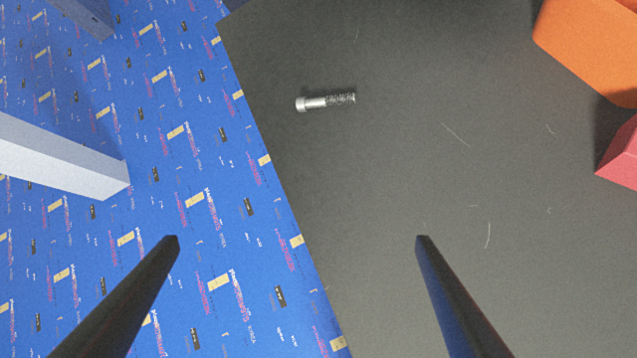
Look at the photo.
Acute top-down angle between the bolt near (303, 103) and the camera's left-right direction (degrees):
3°
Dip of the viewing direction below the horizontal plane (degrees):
65°
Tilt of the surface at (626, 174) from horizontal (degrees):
90°
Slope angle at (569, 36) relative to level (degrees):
90°
